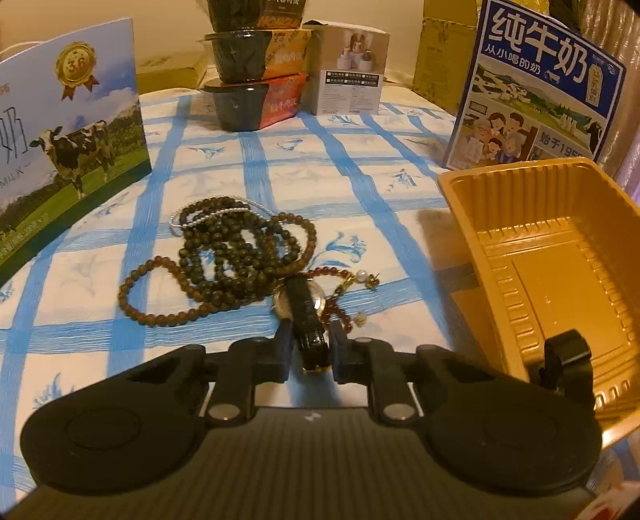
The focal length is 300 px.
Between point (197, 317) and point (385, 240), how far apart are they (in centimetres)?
17.0

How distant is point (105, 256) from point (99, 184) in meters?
0.10

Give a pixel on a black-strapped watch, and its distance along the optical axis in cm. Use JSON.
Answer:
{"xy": [307, 305], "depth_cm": 15.7}

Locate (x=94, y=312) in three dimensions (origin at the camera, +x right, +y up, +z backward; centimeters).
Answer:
(-16.3, -4.4, -17.7)

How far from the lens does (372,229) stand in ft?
0.89

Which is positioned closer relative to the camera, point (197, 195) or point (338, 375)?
point (338, 375)

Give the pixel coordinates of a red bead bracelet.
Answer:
(333,271)

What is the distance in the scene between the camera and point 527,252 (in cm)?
24.2

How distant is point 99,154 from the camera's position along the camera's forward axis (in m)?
0.24

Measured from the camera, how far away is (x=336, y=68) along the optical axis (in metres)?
0.45

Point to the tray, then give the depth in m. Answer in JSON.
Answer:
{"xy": [521, 192], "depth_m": 0.249}

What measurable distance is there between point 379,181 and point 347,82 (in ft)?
0.86

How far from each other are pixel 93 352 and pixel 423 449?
20.4 centimetres

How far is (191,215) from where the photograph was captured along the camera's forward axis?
26.8 cm

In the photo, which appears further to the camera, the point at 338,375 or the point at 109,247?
the point at 109,247

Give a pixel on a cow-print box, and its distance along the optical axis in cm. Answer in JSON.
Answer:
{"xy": [67, 140], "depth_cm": 20.1}

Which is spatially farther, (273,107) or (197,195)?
(273,107)

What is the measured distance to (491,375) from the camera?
2.68 inches

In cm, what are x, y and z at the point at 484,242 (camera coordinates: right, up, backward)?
(17.4, 1.1, -26.6)

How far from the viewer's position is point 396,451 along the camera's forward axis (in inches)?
1.87

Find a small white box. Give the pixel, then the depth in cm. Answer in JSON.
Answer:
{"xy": [351, 76], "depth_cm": 46.7}

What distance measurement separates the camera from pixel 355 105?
512mm
